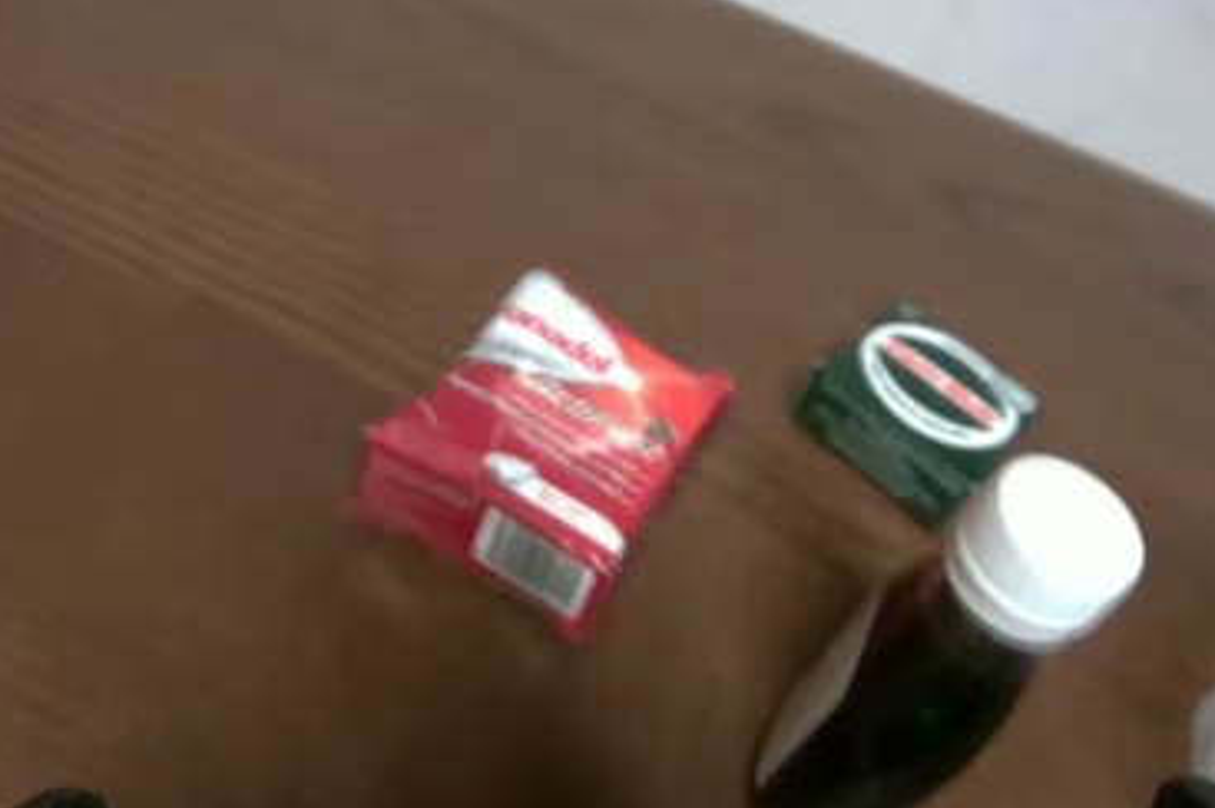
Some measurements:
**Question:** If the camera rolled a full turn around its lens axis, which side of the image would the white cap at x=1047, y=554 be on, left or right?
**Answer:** Right

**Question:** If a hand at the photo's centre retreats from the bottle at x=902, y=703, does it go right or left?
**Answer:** Left

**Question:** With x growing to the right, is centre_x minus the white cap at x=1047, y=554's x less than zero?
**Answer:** Yes

